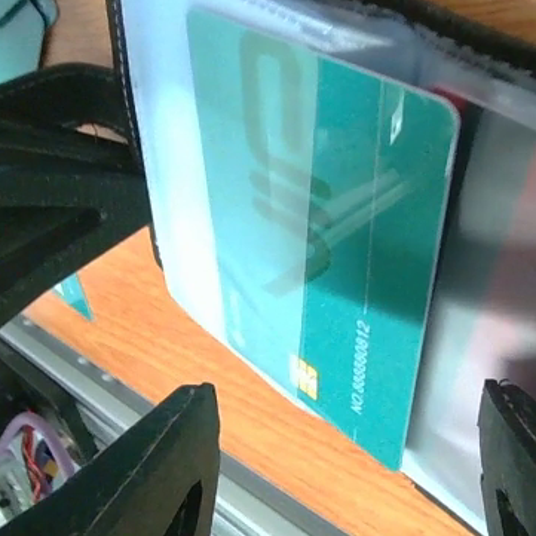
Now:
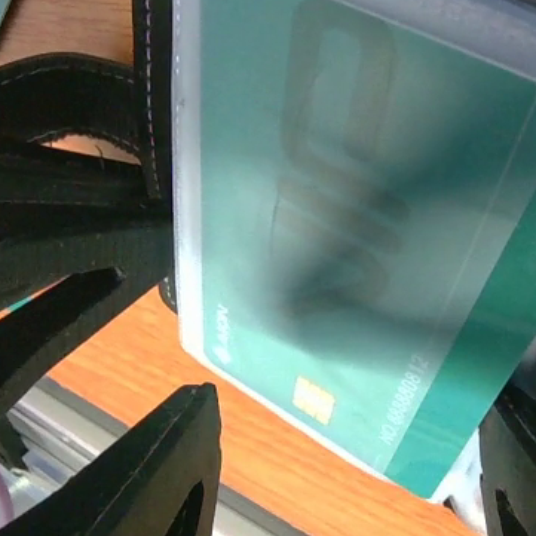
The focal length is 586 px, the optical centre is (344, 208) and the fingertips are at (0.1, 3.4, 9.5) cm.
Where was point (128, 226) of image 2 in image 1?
[102, 175]
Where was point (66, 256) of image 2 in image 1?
[52, 188]
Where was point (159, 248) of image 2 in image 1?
[132, 197]
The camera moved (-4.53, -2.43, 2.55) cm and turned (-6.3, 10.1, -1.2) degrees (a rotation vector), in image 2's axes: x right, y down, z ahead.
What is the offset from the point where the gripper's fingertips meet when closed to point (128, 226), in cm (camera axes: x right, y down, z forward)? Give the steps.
In image 1: (102, 175)
Lens distortion: small
Without the rotation = (102, 175) rotated by (6.3, -10.1, 1.2) degrees = (-33, 96)
Disparity in x = -33 - 128 = -161 px
Pixels from centre = -33 - 344 = -377 px
Depth = (focal length * move right - pixels from centre * move ahead) / disparity = (586 * (-4.53) - (-377) * 2.55) / (-161) = (-2654.58 - (-961.35)) / (-161) = -1693.23 / (-161) = 10.5 cm
Right of the camera = (x - centre x) * depth / focal length = (128 - 344) * 10.5 / 586 = -3.9 cm
Down from the camera = (y - centre y) * depth / focal length = (226 - 208) * 10.5 / 586 = 0.3 cm
Offset = (right, down, depth) - fingertips = (-3.9, 0.3, 10.5) - (0.1, 3.4, 9.5) = (-4.0, -3.1, 1.0) cm
Between the fingers? no
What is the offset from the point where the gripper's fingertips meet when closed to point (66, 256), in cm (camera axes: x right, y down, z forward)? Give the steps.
In image 1: (52, 188)
Lens distortion: small
Without the rotation = (52, 188) rotated by (6.3, -10.1, 1.2) degrees = (-94, 109)
Disparity in x = -94 - 66 = -160 px
Pixels from centre = -94 - 344 = -438 px
Depth = (focal length * move right - pixels from centre * move ahead) / disparity = (586 * (-4.53) - (-438) * 2.55) / (-160) = (-2654.58 - (-1116.9)) / (-160) = -1537.68 / (-160) = 9.6 cm
Right of the camera = (x - centre x) * depth / focal length = (66 - 344) * 9.6 / 586 = -4.6 cm
Down from the camera = (y - centre y) * depth / focal length = (256 - 208) * 9.6 / 586 = 0.8 cm
Offset = (right, down, depth) - fingertips = (-4.6, 0.8, 9.6) - (0.1, 3.4, 9.5) = (-4.7, -2.6, 0.1) cm
Between the fingers? no
